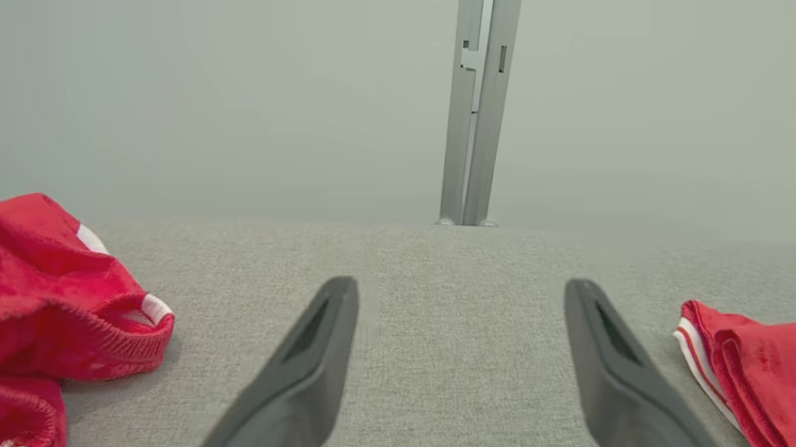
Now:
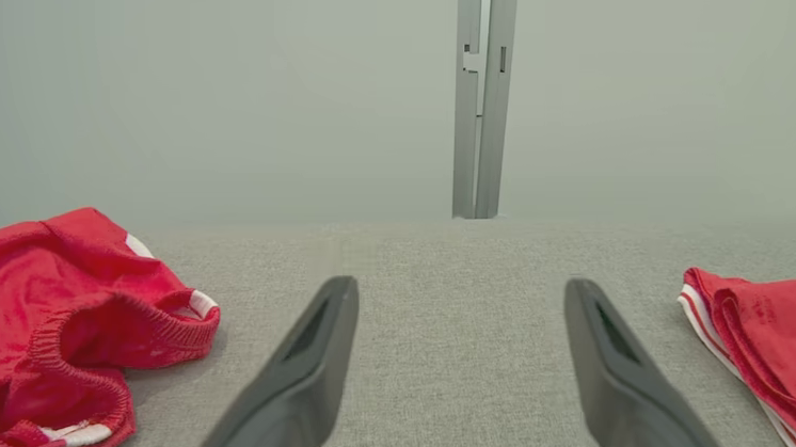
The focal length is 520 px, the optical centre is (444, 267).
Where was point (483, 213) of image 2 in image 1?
[472, 219]
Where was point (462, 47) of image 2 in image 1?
[461, 43]
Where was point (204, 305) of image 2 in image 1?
[157, 311]
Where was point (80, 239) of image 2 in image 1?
[25, 229]
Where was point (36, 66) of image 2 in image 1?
[7, 31]
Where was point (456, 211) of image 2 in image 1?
[443, 215]
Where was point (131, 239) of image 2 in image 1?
[84, 230]
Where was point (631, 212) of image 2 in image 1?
[622, 225]
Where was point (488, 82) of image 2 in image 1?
[485, 81]
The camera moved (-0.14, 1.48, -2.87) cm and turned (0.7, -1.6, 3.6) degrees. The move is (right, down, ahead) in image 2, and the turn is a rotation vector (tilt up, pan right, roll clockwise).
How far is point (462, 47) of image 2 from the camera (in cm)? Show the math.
Match in image 1: (461, 43)
Lens distortion: small
Without the rotation = (461, 43) rotated by (-0.7, 1.6, -3.6) degrees = (462, 49)
Shift in y = 49 - 47 = 2 px, too small to triangulate
Depth ≈ 73.9 cm
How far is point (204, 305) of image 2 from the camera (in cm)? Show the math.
Match in image 1: (157, 311)
Lens distortion: small
Without the rotation = (157, 311) rotated by (-0.7, 1.6, -3.6) degrees = (179, 334)
Shift in y = 334 - 305 = 29 px
Pixels from centre = 334 - 267 = 67 px
Depth = (focal length * move down - pixels from centre * move ahead) / shift = (520 * 1.48 - 67 * (-2.87)) / 29 = (769.6 - (-192.29)) / 29 = 961.89 / 29 = 33.2 cm
